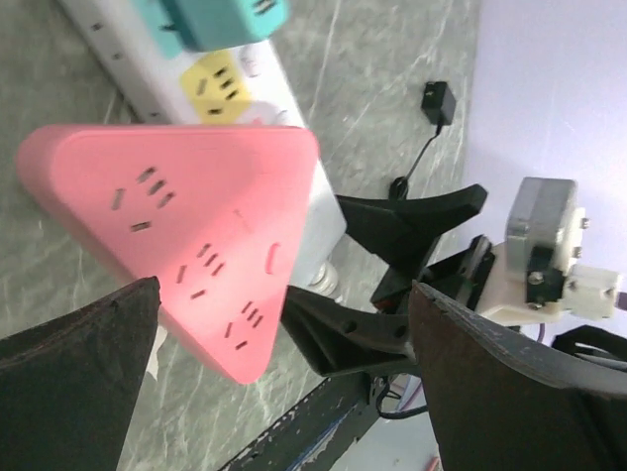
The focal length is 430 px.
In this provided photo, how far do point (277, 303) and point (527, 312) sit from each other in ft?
0.411

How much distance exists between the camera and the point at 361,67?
1.274ft

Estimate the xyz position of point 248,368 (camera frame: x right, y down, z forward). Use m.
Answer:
(-0.034, 0.069, 0.221)

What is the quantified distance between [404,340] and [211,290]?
0.315 feet

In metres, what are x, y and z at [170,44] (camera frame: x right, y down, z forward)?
(-0.064, -0.086, 0.191)

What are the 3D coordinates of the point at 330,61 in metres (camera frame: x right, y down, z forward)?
(0.014, -0.141, 0.348)

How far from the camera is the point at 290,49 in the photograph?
30.4cm

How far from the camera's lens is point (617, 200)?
64.6 centimetres

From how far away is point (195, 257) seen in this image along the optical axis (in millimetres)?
174

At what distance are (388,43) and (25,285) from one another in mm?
377

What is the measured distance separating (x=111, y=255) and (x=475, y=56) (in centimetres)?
66.6

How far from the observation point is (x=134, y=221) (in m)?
0.144

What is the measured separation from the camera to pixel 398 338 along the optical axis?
21.3 centimetres

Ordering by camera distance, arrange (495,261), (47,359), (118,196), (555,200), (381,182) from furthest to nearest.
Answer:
(381,182) → (495,261) → (555,200) → (118,196) → (47,359)

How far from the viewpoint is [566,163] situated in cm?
67.4

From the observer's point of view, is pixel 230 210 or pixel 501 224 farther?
pixel 501 224

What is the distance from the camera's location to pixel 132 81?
196 mm

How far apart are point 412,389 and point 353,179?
0.363 m

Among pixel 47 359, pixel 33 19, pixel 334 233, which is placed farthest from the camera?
pixel 334 233

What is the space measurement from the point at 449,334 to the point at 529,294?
11.8 centimetres

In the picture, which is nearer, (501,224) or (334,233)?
(334,233)

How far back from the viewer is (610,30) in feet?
1.997

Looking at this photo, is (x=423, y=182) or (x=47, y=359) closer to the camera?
(x=47, y=359)
